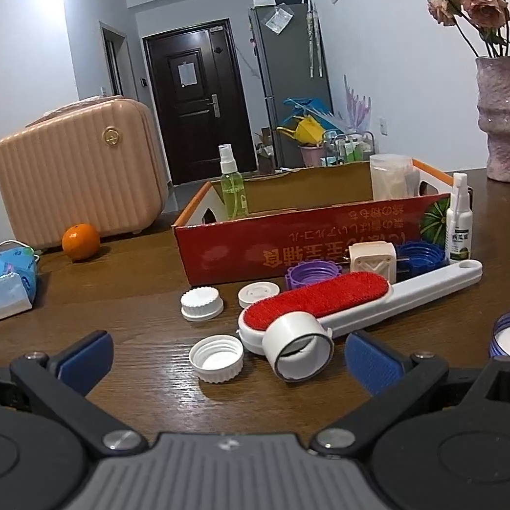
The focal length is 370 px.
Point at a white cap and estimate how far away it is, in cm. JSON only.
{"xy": [216, 359], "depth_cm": 25.9}
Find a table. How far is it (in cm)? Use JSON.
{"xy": [134, 298], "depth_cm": 40.6}
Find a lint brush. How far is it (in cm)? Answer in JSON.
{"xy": [330, 302], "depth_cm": 26.9}
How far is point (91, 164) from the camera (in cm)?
57.1
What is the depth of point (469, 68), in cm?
87.6
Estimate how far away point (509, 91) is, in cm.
46.5
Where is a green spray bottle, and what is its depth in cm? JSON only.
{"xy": [233, 184], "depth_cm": 53.3}
